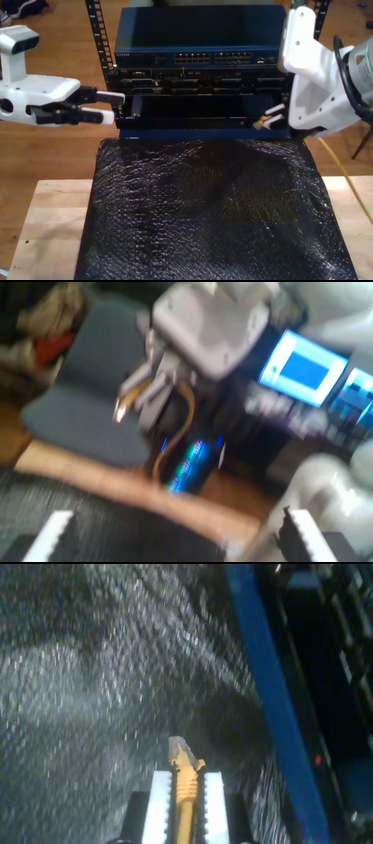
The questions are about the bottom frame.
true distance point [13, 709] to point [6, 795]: 9.1 cm.
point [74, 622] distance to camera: 43.0 cm.
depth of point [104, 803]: 40.2 cm.
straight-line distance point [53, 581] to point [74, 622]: 5.6 cm.
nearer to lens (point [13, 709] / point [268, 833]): Point [13, 709].
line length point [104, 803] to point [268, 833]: 20.8 cm.
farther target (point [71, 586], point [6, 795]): Point [71, 586].
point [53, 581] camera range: 43.1 cm.
